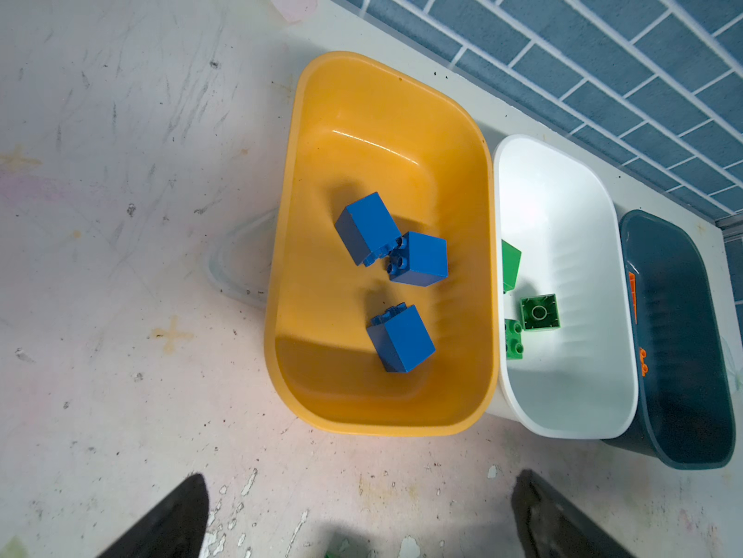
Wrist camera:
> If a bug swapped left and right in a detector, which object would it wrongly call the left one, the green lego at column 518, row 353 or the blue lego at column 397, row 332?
the green lego
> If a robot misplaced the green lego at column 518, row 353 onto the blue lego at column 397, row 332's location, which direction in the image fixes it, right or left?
right
